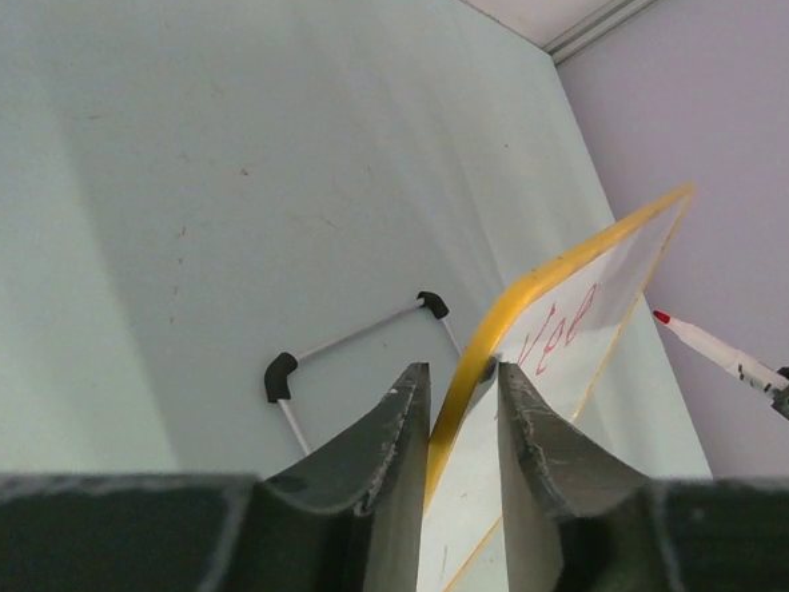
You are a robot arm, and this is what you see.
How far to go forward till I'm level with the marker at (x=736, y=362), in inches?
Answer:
Measured along the approach axis, the fingertips are short of the marker at (x=736, y=362) by 1.8 inches.
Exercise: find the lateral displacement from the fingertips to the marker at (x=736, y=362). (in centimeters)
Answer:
Compared with the fingertips, the marker at (x=736, y=362) sits off to the side by 10.6 centimeters to the right.
